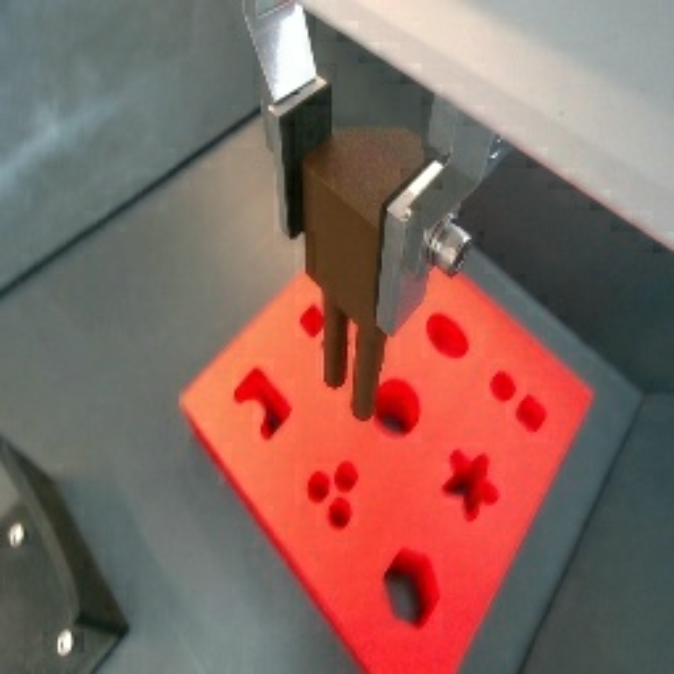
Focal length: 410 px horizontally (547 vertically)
From the lens, the point at (551, 609) is about 0.30 meters away.
In this image, the depth of the point at (56, 269) is roughly 0.42 meters.
The z-distance from the camera to the point at (240, 246) is 0.44 meters.
The photo places the point at (30, 306) at a depth of 0.40 meters.
Measured point to point, the point at (551, 609) and the point at (240, 246) are 0.37 meters apart.
The point at (56, 269) lies at a distance from the point at (30, 306) of about 0.04 meters.
The depth of the point at (527, 419) is 0.33 meters.
The estimated depth of the point at (383, 433) from the camera is 0.31 meters.
